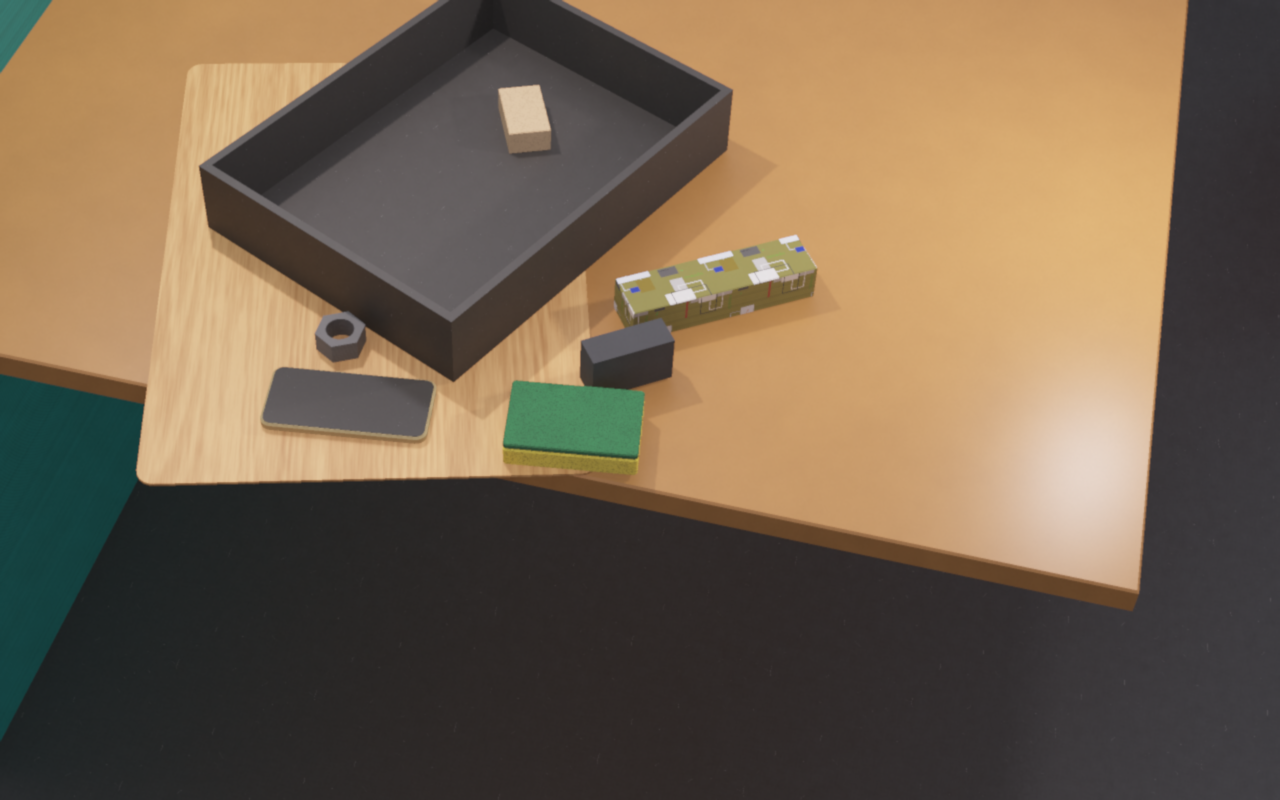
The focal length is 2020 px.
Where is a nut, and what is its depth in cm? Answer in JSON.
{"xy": [337, 328], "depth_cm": 176.9}
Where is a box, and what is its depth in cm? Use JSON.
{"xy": [718, 285], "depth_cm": 179.0}
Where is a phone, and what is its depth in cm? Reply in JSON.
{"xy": [349, 405], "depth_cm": 171.1}
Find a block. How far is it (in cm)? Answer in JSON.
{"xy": [628, 356], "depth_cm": 171.5}
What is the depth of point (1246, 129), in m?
3.156
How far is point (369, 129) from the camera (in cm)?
195.6
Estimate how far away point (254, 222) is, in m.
1.800
